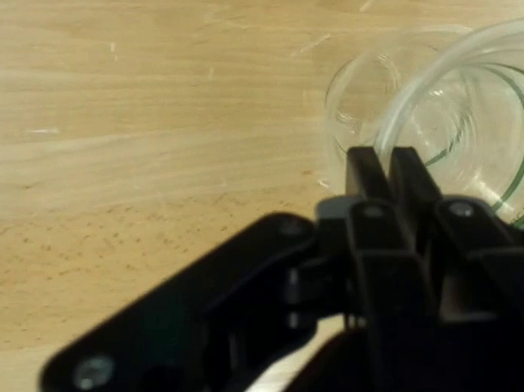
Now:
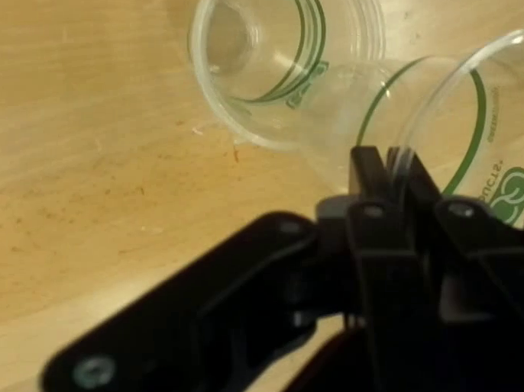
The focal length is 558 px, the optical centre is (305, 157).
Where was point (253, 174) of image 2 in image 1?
hidden
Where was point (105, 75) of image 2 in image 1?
[241, 115]
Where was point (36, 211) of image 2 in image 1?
[155, 235]
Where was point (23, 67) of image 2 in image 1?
[168, 96]
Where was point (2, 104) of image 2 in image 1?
[144, 128]
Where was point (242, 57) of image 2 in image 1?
[381, 115]
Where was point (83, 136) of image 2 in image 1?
[210, 170]
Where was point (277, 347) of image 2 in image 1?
on the gripper
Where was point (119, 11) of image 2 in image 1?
[265, 54]
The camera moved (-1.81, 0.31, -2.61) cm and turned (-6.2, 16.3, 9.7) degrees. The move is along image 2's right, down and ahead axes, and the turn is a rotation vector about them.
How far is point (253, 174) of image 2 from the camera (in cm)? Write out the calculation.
Same point in image 1: hidden, so can't triangulate
Estimated depth ≈ 39.5 cm
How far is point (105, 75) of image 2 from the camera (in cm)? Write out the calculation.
Same point in image 1: (241, 115)
Lens distortion: small
Corrected for the turn = (241, 115) rotated by (6.2, -16.3, -9.7) degrees = (56, 74)
Shift in x = 56 - 105 = -49 px
Pixels from centre = 56 - 305 = -249 px
Depth = (focal length · move right - pixels from centre · move ahead) / shift = (558 · (-1.81) - (-249) · (-2.61)) / (-49) = (-1009.98 - 649.89) / (-49) = -1659.87 / (-49) = 33.9 cm
